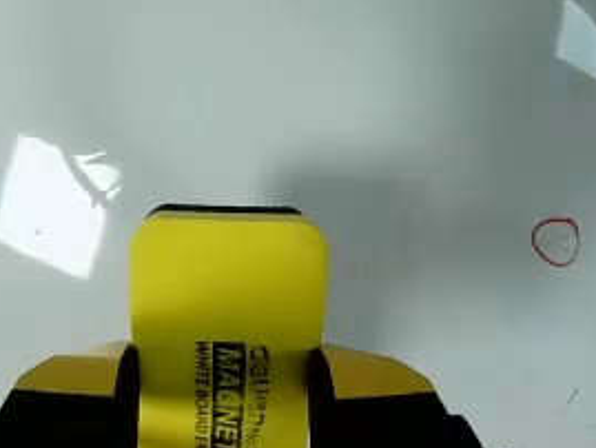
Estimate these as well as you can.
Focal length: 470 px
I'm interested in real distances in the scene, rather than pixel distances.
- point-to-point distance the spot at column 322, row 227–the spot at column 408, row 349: 3.0 in
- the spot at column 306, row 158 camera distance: 8.0 in
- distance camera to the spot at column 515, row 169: 8.4 in
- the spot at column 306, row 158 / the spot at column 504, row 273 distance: 4.6 in
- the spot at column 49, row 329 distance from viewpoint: 8.2 in
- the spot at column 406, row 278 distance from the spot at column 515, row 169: 3.0 in
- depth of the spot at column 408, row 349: 8.8 in
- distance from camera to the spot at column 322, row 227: 8.2 in
